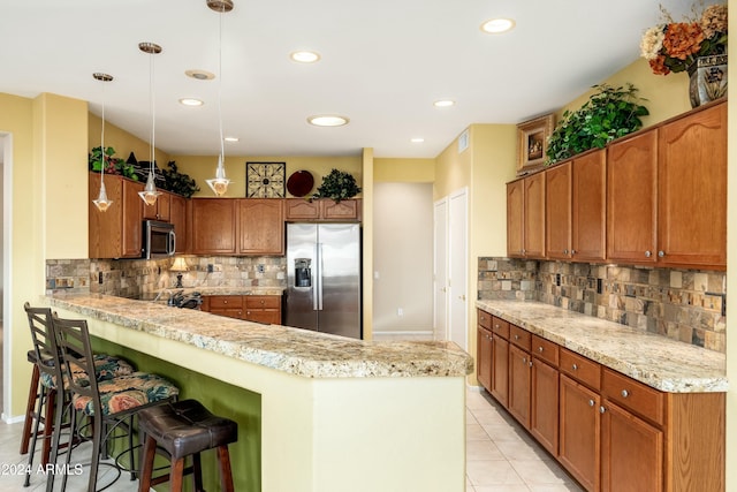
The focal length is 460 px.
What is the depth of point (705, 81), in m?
2.131
